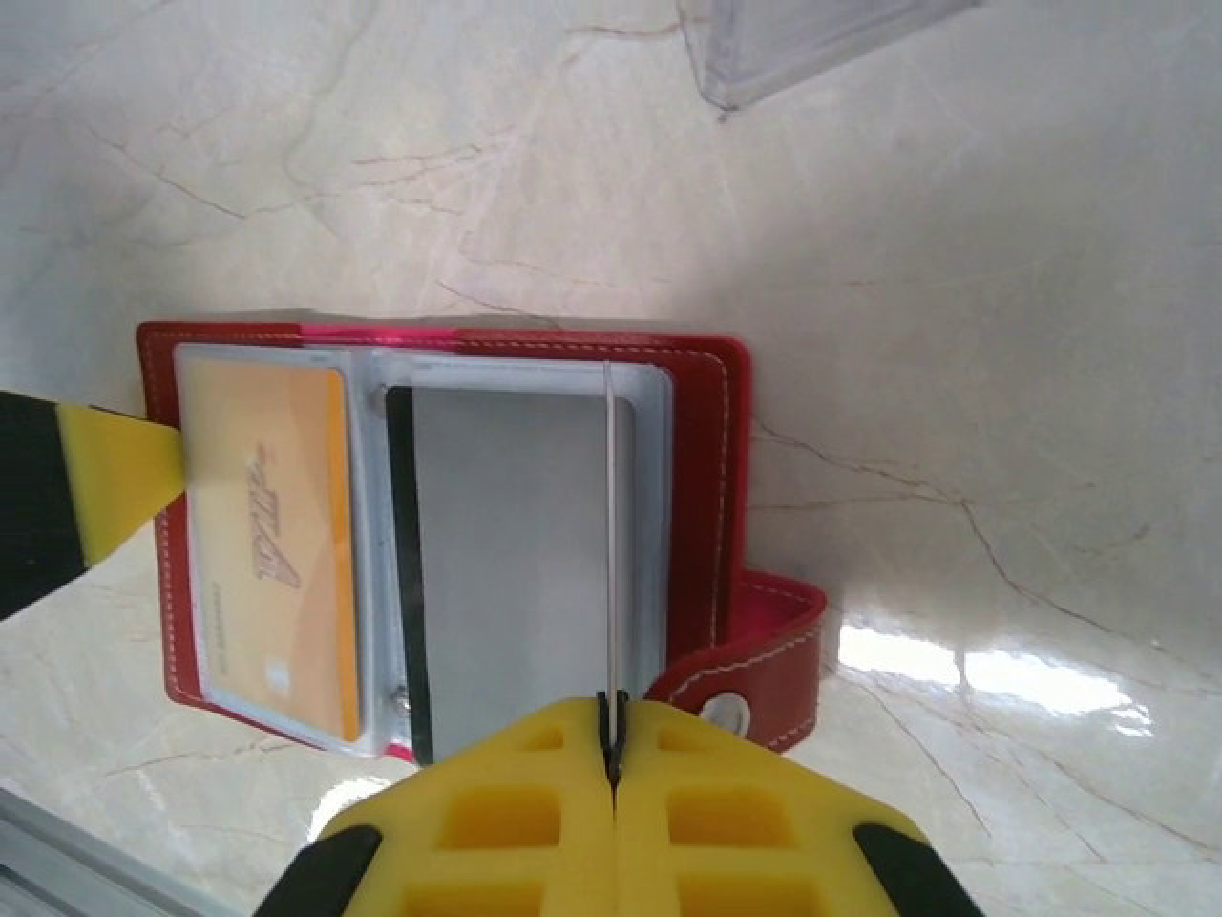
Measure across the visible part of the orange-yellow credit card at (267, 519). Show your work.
Physical size ≈ 8.5 cm
Edges: (260, 364), (277, 713)
Size in the image = √((277 − 260)² + (713 − 364)²) = 349 px
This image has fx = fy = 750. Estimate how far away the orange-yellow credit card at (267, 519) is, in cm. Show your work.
Distance = focal length × physical size / size in the image = 750 × 8.5 / 349 = 18.3 cm
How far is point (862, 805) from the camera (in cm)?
6.5
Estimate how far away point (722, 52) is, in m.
0.120
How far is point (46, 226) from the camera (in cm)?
20.6
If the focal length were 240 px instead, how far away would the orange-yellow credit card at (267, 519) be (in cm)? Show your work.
Distance = focal length × physical size / size in the image = 240 × 8.5 / 349 = 5.8 cm
